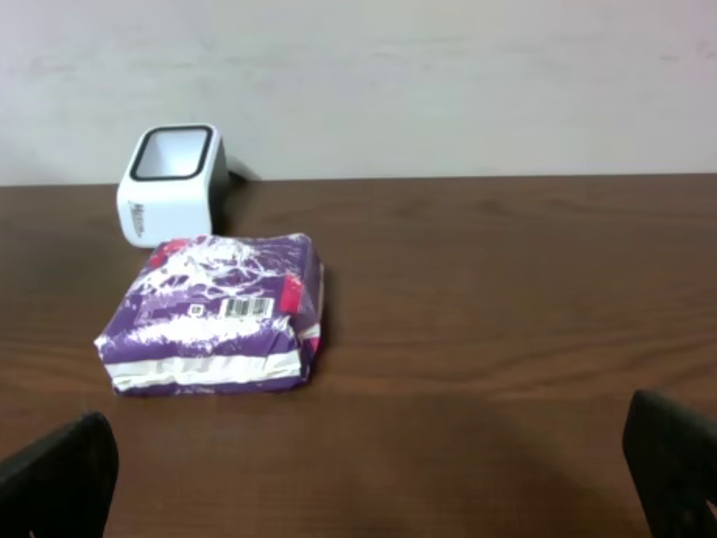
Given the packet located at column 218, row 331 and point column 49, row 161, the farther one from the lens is point column 49, row 161.
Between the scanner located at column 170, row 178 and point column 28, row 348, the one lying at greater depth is the scanner located at column 170, row 178.
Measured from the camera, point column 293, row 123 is 23.0 inches away.
